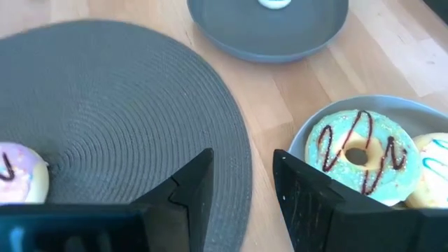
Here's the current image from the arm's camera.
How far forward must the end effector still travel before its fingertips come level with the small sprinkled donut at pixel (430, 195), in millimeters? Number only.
45
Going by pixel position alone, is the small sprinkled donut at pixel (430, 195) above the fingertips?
no
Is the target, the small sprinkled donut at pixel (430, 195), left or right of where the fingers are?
right
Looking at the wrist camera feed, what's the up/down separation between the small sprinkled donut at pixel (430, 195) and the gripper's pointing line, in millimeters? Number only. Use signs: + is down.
53
